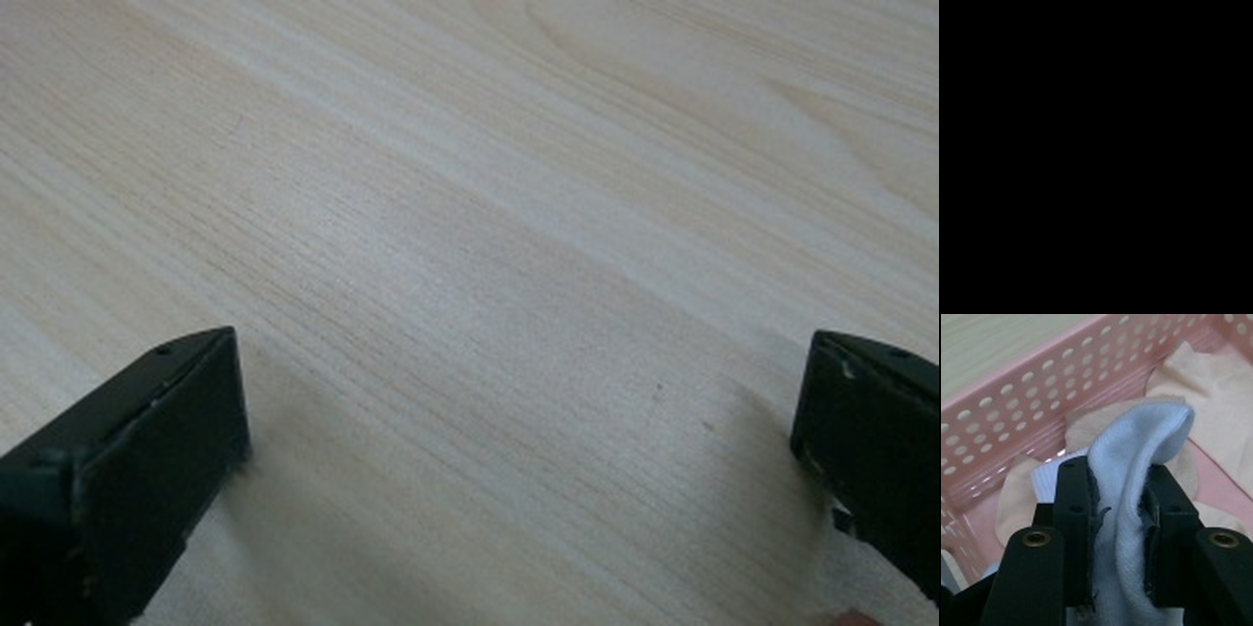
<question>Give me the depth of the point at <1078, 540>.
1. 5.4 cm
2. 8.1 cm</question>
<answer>2.</answer>
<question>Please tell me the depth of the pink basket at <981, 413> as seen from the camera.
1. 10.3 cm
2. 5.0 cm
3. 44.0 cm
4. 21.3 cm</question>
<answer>4.</answer>
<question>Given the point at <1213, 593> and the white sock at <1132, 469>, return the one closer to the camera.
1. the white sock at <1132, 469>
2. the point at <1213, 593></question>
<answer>2.</answer>
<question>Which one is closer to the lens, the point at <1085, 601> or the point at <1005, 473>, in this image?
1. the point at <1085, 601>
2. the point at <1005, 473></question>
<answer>1.</answer>
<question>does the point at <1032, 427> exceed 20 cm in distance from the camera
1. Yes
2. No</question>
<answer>1.</answer>
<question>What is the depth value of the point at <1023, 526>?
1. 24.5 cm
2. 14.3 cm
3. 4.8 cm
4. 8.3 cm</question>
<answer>1.</answer>
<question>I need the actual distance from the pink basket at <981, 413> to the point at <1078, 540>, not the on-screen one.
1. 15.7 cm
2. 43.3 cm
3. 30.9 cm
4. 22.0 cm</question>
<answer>1.</answer>
